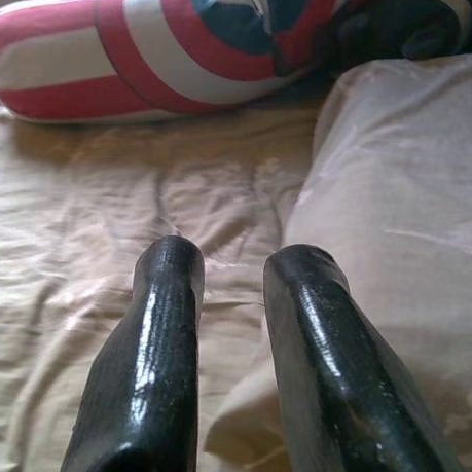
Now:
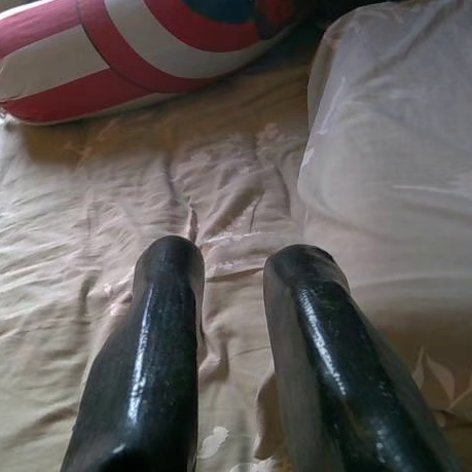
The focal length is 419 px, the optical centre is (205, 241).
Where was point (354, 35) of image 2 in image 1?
[368, 84]
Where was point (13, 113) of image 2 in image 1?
[8, 104]
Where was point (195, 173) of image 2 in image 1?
[187, 194]
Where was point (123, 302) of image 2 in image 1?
[83, 317]
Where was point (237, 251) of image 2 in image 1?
[219, 280]
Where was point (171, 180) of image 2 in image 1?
[160, 197]
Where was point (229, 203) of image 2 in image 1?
[218, 229]
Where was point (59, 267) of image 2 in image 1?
[19, 268]
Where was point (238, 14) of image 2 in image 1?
[256, 46]
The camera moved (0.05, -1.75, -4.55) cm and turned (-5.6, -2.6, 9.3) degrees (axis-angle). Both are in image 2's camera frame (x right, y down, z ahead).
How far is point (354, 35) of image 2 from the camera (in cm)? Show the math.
In image 1: (368, 84)
Lens distortion: small
Corrected for the turn = (368, 84) rotated by (5.6, 2.6, -9.3) degrees = (365, 4)
Parallax in y = 4 - 35 = -31 px
Pixels from centre = 4 - 241 = -237 px
Depth = (focal length * move down - pixels from centre * move ahead) / parallax = (419 * (-1.75) - (-237) * (-4.55)) / (-31) = (-733.25 - 1078.35) / (-31) = -1811.6 / (-31) = 58.4 cm
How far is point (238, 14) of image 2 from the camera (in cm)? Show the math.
In image 1: (256, 46)
Lens distortion: small
Corrected for the turn = (256, 46) rotated by (5.6, 2.6, -9.3) degrees = (241, -15)
Parallax in y = -15 - 14 = -29 px
Pixels from centre = -15 - 241 = -256 px
Depth = (focal length * move down - pixels from centre * move ahead) / parallax = (419 * (-1.75) - (-256) * (-4.55)) / (-29) = (-733.25 - 1164.8) / (-29) = -1898.05 / (-29) = 65.5 cm
